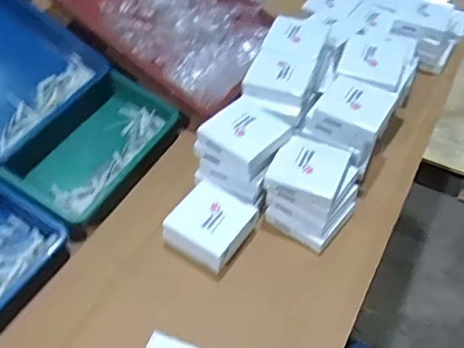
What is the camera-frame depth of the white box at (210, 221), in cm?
62.3
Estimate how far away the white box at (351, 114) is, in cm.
66.9
